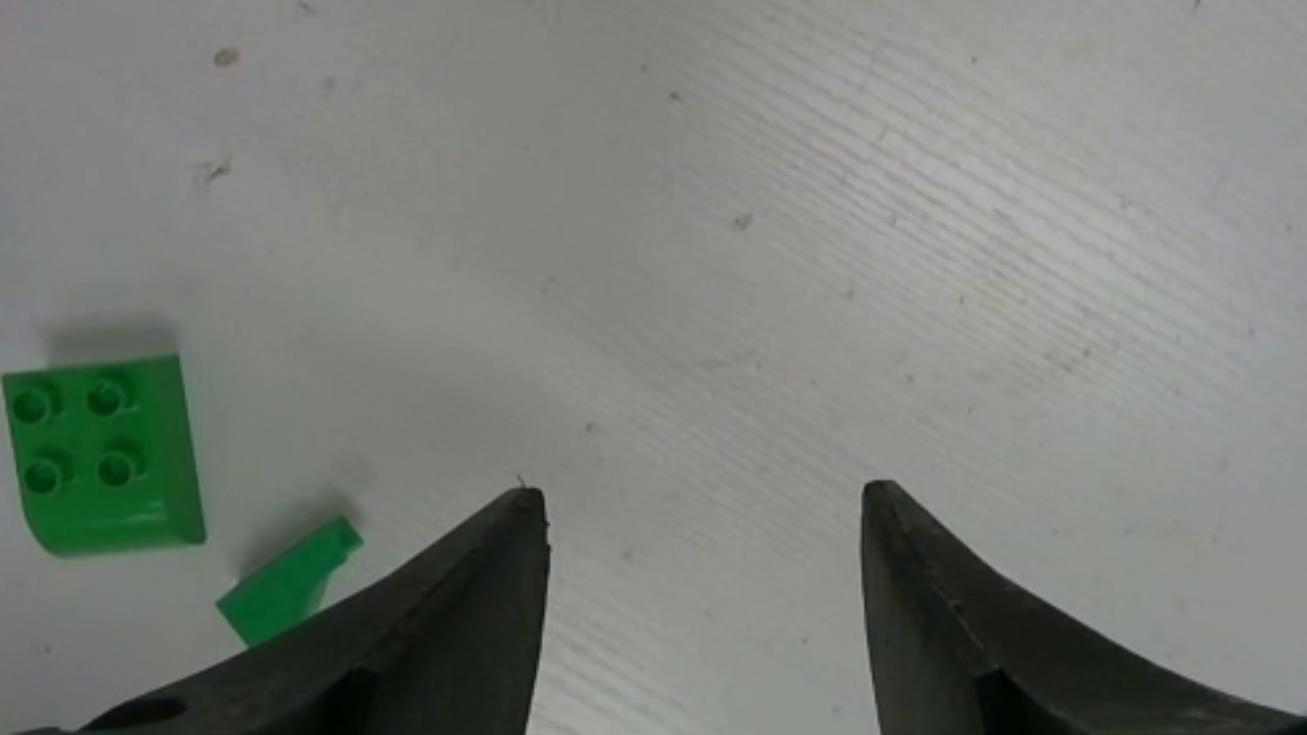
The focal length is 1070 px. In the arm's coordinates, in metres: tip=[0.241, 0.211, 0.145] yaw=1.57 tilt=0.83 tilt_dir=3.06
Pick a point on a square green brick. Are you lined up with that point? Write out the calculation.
Square green brick: at (100, 435)
Where the gripper would land if lowered straight down: (676, 425)
Offset right in the image ≈ -0.132 m
Offset up in the image ≈ 0.002 m
Image right, in the arm's axes = (cos(yaw), sin(yaw)) = (cos(1.57), sin(1.57)) = (0.001, 1.000)
Image up, in the arm's axes = (-sin(yaw), cos(yaw)) = (-1.000, 0.001)
Move = offset right × image right + offset up × image up = -0.132 × (0.001, 1.000) + 0.002 × (-1.000, 0.001) = (-0.002, -0.132) m
Goal = tip + move = (0.241, 0.211) + (-0.002, -0.132) = (0.239, 0.079) m
Distance to move = √((-0.002)² + (-0.132)²) = 0.132 m
Lined up (within 0.02 m)? 0.132 ≥ 0.02, so no
